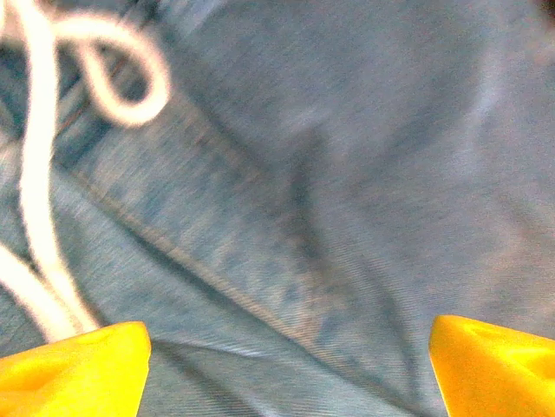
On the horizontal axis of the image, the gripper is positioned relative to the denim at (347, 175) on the left.
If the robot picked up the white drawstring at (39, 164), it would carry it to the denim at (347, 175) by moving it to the right in the frame.
